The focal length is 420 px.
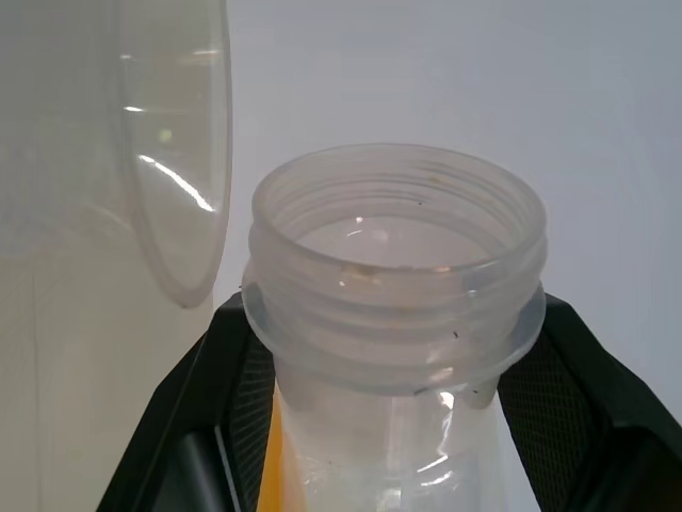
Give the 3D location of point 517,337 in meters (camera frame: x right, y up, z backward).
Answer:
(0.032, -0.014, -0.073)

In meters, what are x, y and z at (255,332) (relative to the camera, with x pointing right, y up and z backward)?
(-0.013, -0.013, -0.071)

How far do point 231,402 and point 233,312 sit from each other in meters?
0.017

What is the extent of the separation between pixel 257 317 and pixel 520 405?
1.96 inches

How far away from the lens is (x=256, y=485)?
71 mm

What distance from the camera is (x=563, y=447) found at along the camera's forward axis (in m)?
0.066

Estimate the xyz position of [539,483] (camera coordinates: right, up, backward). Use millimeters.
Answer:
(35, -39, -71)

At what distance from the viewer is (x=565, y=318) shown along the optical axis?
0.242 ft

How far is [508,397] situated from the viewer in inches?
3.06

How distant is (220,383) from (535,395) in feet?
0.173

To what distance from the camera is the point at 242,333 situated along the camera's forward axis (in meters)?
0.069

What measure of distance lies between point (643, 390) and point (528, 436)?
20 millimetres

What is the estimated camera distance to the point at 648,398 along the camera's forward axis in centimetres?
6.2

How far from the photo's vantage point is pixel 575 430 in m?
0.064

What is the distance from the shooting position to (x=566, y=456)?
65 mm

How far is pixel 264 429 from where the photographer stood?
0.073 metres

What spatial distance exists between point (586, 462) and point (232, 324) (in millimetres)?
59
